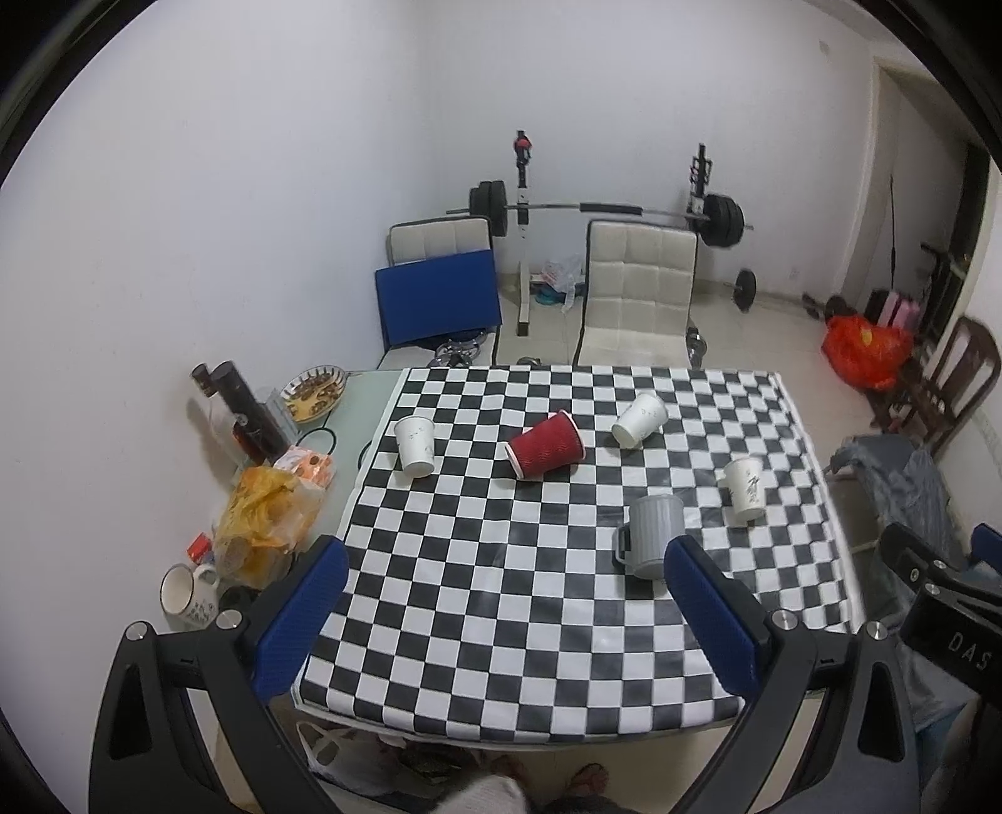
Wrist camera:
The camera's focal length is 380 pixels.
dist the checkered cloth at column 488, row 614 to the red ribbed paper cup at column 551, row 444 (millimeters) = 271
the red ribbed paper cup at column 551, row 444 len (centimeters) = 11.5
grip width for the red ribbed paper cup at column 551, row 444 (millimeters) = 72
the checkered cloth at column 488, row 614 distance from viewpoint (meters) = 0.483
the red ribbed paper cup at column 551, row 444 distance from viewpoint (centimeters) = 59.1
